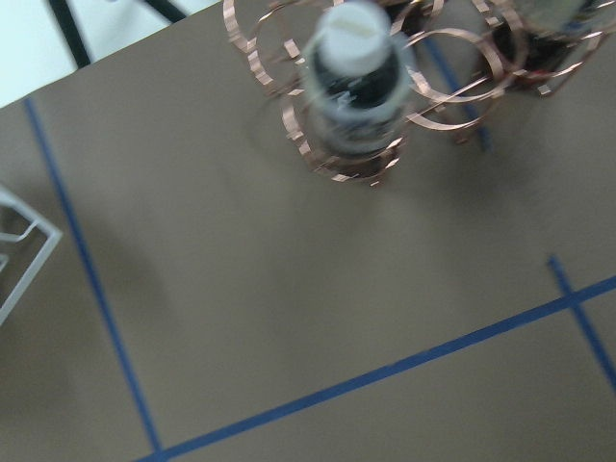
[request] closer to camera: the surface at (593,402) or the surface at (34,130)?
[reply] The surface at (593,402)
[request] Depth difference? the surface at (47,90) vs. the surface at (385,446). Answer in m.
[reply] ~0.089 m
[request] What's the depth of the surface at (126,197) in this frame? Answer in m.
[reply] ~0.449 m
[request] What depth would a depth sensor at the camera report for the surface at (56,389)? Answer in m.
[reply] ~0.433 m
